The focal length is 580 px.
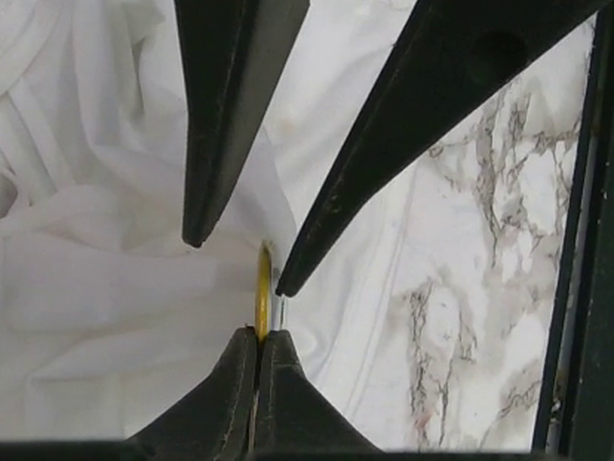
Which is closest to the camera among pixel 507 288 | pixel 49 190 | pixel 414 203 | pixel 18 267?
pixel 18 267

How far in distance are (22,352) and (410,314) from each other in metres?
0.201

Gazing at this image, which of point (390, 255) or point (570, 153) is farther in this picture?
point (570, 153)

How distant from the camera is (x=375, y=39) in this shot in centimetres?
32.8

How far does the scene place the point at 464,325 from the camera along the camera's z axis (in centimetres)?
34.1

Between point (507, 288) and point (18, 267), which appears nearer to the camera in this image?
point (18, 267)

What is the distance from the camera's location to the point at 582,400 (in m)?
0.388

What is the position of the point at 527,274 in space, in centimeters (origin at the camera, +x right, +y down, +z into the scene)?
(14.1, 2.9, 37.5)

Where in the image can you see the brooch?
(261,276)

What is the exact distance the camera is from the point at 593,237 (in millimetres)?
419

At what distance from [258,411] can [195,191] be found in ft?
0.178

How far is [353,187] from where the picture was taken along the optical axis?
0.370 ft

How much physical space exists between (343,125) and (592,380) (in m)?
0.253

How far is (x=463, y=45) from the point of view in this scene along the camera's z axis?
0.086m

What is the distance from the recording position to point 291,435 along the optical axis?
8.0 centimetres

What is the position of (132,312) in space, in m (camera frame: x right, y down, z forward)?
(-0.057, 0.027, 0.186)

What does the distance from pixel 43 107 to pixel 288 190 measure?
4.51 inches

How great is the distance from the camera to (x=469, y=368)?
0.338 m
